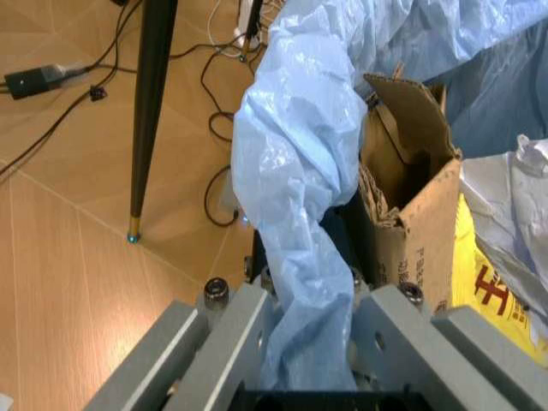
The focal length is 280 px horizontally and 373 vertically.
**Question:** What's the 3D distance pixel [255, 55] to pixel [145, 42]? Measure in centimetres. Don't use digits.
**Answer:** Ninety-two centimetres.

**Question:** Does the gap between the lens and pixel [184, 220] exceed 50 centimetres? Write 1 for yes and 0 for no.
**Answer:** 1

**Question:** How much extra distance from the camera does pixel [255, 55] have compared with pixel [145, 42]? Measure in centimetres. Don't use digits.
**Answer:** Eighty-five centimetres.

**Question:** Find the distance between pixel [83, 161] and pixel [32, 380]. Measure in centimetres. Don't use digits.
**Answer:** Forty-four centimetres.

